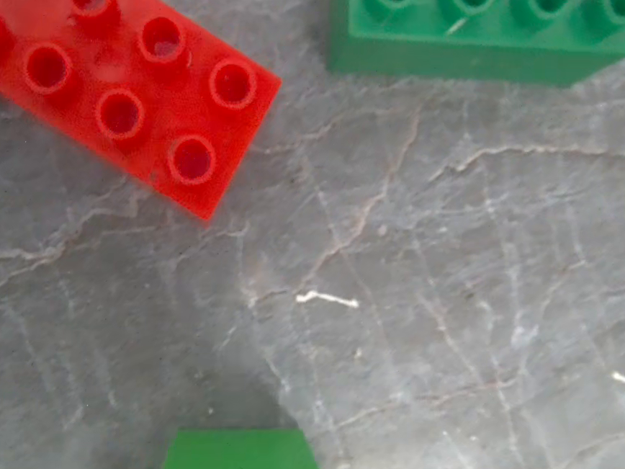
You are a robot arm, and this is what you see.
Does the surface at (3, 319) appear deeper in the image than the surface at (302, 30)? Write 1 for yes and 0 for no. -> 0
What is the distance between the camera and the surface at (57, 151) (centimetres)? -> 11.0 cm
The surface at (323, 392) is how far from the surface at (88, 243) (centimetres)? -> 6.7 cm
Estimate depth: the surface at (165, 390). In centimetres, please. -> 11.2 cm
Less than 5 cm between the lens and the surface at (234, 294)? Write 1 for yes and 0 for no. -> 0
